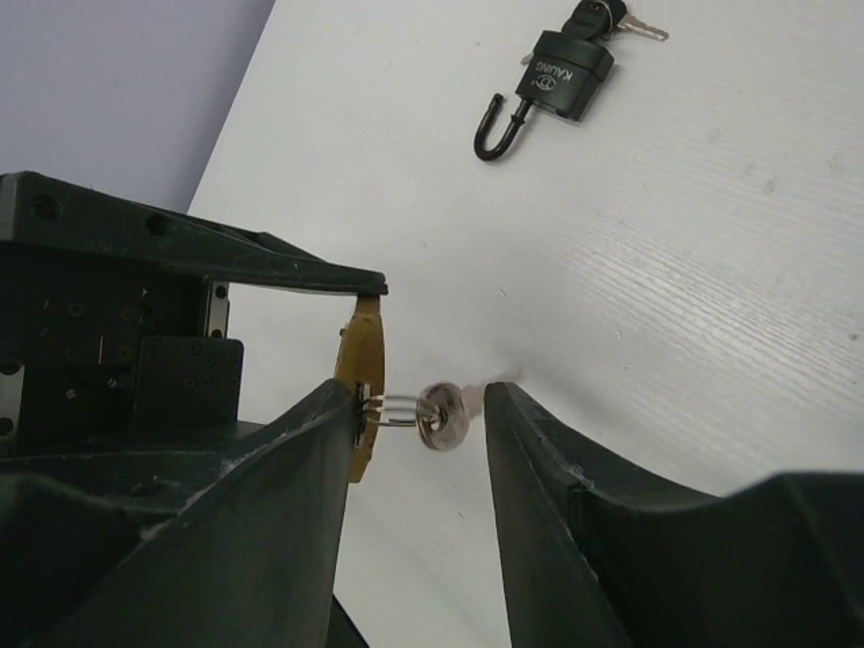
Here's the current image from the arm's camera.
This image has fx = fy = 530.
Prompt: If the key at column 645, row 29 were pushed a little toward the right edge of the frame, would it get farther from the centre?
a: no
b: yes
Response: b

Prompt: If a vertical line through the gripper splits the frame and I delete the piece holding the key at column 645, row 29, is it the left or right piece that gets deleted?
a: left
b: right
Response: b

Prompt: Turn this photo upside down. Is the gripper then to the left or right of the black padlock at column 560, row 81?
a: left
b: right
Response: b

